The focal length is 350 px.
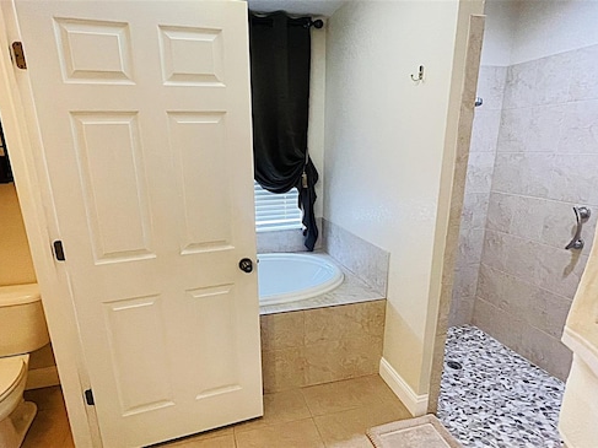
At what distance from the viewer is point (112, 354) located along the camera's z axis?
4.96ft

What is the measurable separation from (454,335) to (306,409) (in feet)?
4.62

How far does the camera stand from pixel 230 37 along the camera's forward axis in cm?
136

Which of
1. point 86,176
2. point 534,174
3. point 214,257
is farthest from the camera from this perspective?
point 534,174

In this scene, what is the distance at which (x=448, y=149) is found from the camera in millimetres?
1556

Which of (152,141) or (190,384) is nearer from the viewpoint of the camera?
(152,141)

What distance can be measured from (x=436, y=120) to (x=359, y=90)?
2.82 feet

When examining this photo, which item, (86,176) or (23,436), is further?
(23,436)

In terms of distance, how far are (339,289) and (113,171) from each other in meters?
1.51

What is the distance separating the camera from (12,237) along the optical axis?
1806 mm

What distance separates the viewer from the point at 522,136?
2.32 meters

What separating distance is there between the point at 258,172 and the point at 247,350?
1.52 m

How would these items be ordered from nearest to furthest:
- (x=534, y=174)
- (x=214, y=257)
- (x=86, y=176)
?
(x=86, y=176) → (x=214, y=257) → (x=534, y=174)

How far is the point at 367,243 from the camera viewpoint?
234cm

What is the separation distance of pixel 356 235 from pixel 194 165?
1.40 metres

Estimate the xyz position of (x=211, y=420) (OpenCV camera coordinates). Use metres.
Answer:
(-0.45, 1.00, 1.77)

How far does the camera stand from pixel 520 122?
91.6 inches

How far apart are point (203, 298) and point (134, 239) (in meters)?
0.40

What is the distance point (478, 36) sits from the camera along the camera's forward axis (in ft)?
4.78

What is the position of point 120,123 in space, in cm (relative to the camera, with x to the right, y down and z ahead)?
(-68, -38, 131)

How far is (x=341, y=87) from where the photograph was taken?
8.44 feet

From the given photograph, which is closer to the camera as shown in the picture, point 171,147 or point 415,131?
point 171,147

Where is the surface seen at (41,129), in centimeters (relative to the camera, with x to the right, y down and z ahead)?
(-93, -34, 123)
